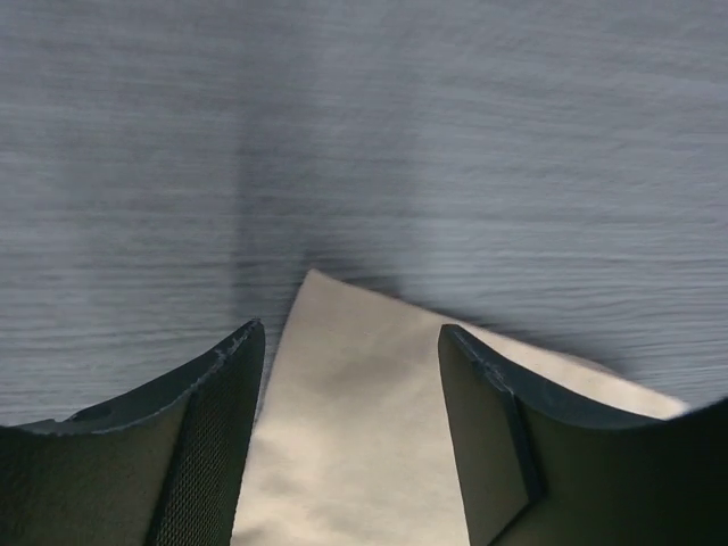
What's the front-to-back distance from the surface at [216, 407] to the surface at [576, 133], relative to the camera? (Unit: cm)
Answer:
8.0
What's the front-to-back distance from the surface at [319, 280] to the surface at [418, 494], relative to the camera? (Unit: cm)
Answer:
2.6
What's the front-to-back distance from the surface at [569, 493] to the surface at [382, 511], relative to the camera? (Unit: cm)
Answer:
12.4
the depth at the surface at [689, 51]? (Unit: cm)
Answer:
18.1
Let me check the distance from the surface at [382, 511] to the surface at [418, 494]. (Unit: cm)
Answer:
1.6
